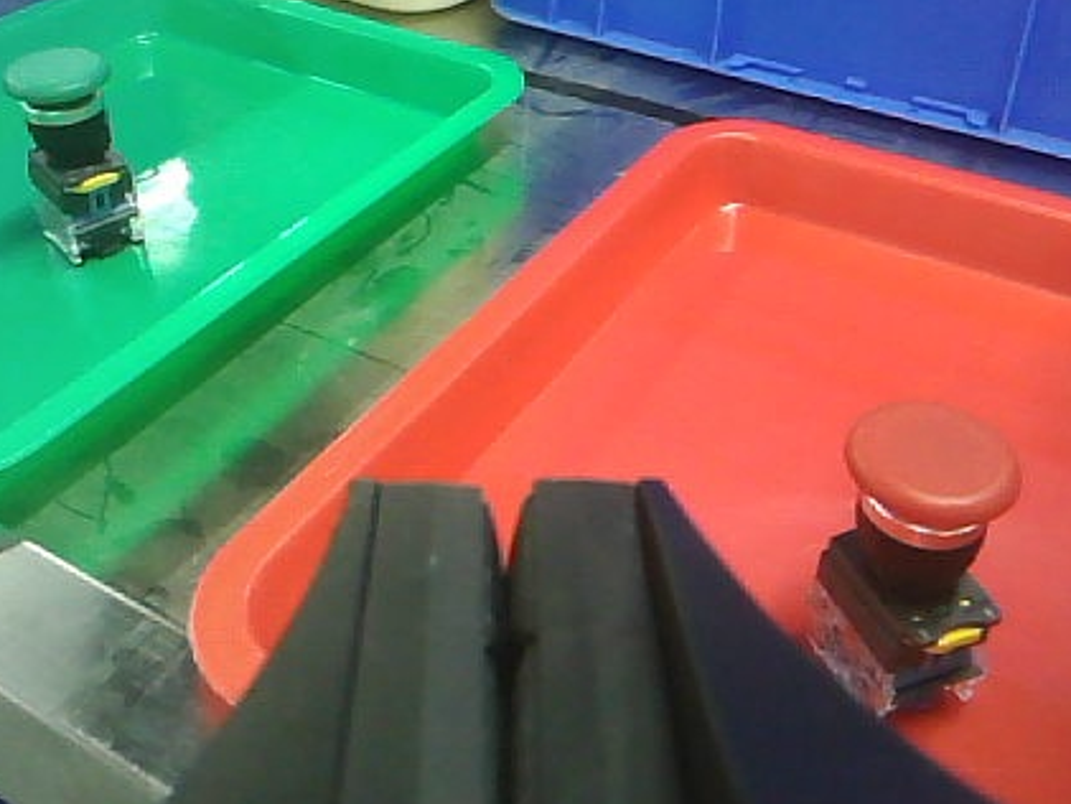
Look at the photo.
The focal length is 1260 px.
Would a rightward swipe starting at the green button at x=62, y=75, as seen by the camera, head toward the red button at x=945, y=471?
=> yes
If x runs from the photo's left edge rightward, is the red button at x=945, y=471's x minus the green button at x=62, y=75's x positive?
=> yes
